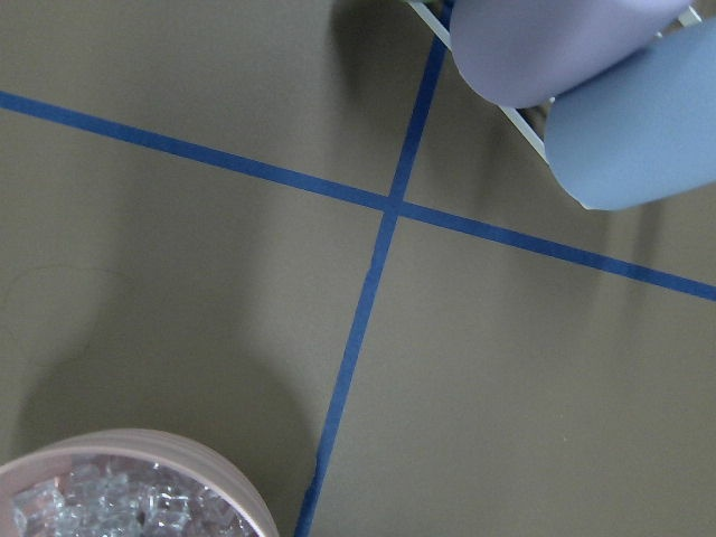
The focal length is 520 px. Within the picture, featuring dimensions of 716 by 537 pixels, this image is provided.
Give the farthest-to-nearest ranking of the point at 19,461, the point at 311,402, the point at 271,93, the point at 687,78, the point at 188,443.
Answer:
1. the point at 311,402
2. the point at 271,93
3. the point at 188,443
4. the point at 19,461
5. the point at 687,78

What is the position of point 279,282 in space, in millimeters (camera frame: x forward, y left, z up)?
(343, 53, -10)

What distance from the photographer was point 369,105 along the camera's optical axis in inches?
13.16

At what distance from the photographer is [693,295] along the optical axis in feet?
1.178

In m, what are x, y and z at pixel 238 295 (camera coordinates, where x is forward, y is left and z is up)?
(0.342, 0.080, -0.019)

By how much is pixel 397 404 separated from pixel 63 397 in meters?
0.223

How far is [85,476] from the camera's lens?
31.4 cm

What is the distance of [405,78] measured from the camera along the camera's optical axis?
0.334 m

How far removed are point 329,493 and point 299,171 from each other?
0.221 m

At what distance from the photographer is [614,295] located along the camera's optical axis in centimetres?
35.6

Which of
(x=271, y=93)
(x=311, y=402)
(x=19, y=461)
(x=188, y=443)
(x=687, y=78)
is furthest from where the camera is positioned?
(x=311, y=402)

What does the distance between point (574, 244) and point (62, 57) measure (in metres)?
0.352

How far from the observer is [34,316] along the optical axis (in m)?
0.336

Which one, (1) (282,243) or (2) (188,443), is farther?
(1) (282,243)

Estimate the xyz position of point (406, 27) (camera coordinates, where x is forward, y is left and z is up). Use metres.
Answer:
(0.331, -0.030, 0.153)

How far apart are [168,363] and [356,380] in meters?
0.126

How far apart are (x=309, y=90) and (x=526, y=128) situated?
0.462 ft

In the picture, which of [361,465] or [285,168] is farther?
[361,465]

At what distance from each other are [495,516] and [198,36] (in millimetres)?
380

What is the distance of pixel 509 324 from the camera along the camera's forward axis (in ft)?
1.161

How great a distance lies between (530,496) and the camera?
1.205ft

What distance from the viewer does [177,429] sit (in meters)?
0.348
